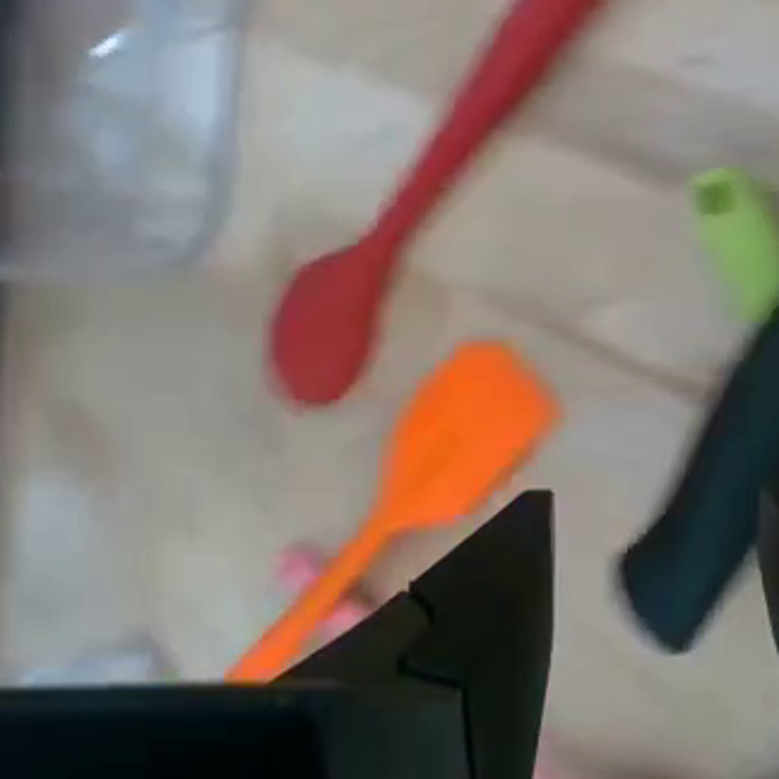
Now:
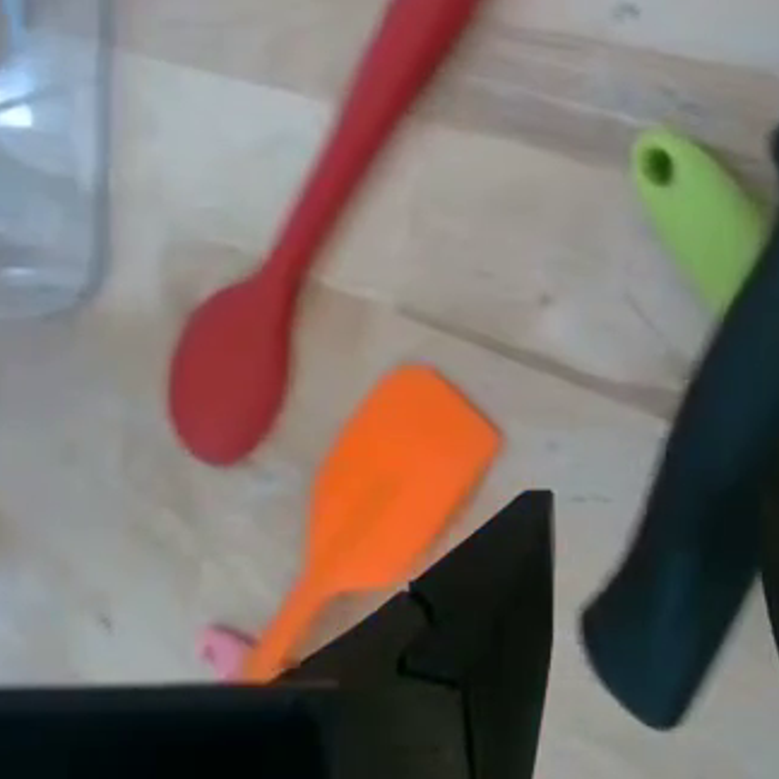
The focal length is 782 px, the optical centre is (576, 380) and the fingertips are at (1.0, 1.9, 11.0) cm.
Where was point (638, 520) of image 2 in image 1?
[664, 493]
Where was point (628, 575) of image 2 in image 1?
[656, 534]
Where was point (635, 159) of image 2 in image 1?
[694, 189]
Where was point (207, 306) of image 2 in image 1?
[307, 272]
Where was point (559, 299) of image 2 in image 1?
[619, 297]
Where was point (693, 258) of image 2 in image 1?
[735, 277]
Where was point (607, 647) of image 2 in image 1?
[635, 582]
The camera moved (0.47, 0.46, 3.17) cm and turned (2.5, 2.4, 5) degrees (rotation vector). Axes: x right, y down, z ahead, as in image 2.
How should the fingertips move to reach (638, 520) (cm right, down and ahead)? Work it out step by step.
In image 1: (664, 493)
Lens distortion: small, but the point shifts too little to triangulate reliably
Depth by eye ≈ 12.6 cm
Right of the camera = (x - centre x) × depth / focal length = (638 - 576) × 12.6 / 782 = 1.0 cm
Down from the camera = (y - centre y) × depth / focal length = (520 - 380) × 12.6 / 782 = 2.3 cm
From the fingertips = (right, down, depth) - fingertips = (1.0, 2.3, 12.6) - (1.0, 1.9, 11.0) = (0.0, 0.4, 1.6) cm
Between the fingers? maybe
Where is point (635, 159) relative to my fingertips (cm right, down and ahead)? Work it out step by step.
In image 1: (694, 189)
Lens distortion: small
Without the rotation = (694, 189) rotated by (-2.5, -2.4, -5) degrees = (644, 218)
Shift in y = 218 - 159 = 59 px
Pixels from centre = 218 - 380 = -162 px
Depth = (focal length × move down - pixels from centre × move ahead) / shift = (782 × 0.46 - (-162) × 3.17) / 59 = (359.72 - (-513.54)) / 59 = 873.26 / 59 = 14.8 cm
Right of the camera = (x - centre x) × depth / focal length = (635 - 576) × 14.8 / 782 = 1.1 cm
Down from the camera = (y - centre y) × depth / focal length = (159 - 380) × 14.8 / 782 = -4.2 cm
From the fingertips = (right, down, depth) - fingertips = (1.1, -4.2, 14.8) - (1.0, 1.9, 11.0) = (0.1, -6.1, 3.8) cm
Between the fingers? no
